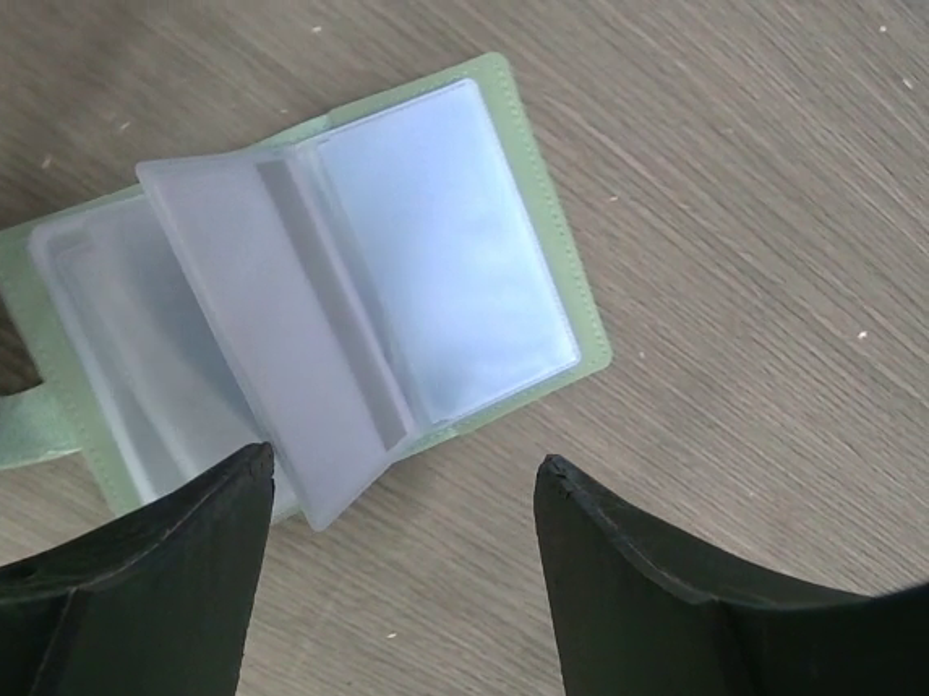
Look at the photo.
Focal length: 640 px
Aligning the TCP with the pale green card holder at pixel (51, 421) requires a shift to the left.
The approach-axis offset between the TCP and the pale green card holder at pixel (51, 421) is 26 mm.
